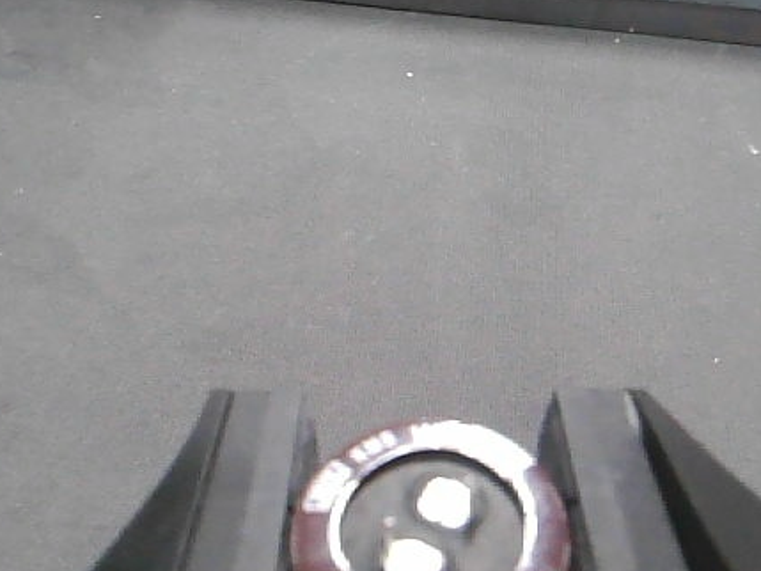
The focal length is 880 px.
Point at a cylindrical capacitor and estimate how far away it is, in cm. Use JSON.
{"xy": [430, 536], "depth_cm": 8.9}
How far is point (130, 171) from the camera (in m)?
0.67
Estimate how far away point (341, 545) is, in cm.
8.7
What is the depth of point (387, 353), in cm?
56.3
